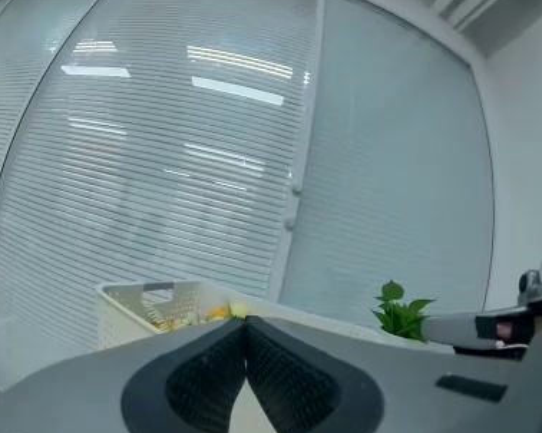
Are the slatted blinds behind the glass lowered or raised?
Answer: Lowered
Depth to the basket at pixel (144, 307), please. Give it in cm. Digits only.
Answer: 28.7
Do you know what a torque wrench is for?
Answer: It tightens a bolt or nut to a set amount of turning force.
Guess how far point (362, 113) is from the lens. Give it in cm. Digits only.
Answer: 74.8
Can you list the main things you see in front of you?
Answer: White basket, green leaves, frosted glass panels, gripper fingers
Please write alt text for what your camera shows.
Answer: A robot gripper faces a pale basket and some green leaves in front of tall glass panels.
What is the distance between the camera and point (144, 136)? Give it in cm. Digits only.
Answer: 59.2
